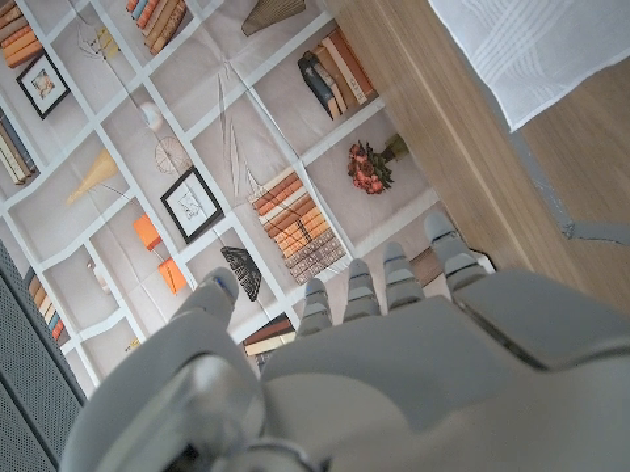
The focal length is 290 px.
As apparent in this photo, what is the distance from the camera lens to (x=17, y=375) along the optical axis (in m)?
1.023

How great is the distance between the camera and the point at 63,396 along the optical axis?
112.0 centimetres

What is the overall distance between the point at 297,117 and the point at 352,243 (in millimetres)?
235

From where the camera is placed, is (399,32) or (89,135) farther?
(89,135)

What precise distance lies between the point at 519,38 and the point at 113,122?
660 millimetres

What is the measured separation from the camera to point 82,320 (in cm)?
59.2

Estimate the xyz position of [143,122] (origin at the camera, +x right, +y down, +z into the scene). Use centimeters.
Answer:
(-34.4, -20.9, 56.2)

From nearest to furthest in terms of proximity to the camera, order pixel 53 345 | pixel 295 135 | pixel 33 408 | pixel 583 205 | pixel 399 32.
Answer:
pixel 583 205 < pixel 399 32 < pixel 295 135 < pixel 33 408 < pixel 53 345

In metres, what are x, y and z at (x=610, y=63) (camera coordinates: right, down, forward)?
(0.161, -0.087, 0.178)

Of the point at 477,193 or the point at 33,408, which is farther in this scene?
the point at 33,408

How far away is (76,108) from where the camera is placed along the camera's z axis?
577mm

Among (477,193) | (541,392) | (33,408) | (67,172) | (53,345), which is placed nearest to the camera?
(541,392)

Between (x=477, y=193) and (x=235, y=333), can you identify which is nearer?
(x=477, y=193)

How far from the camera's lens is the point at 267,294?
0.552m

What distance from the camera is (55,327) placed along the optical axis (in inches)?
23.68

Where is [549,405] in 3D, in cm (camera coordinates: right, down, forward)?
(3.7, 2.5, 5.0)

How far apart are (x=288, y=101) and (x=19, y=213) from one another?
645 millimetres

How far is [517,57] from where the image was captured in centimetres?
22.9

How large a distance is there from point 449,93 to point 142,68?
0.560 meters

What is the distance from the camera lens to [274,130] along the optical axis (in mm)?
541

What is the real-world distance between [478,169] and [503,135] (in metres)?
0.079

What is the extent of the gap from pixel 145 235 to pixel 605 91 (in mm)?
647

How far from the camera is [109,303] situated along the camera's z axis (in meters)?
0.583
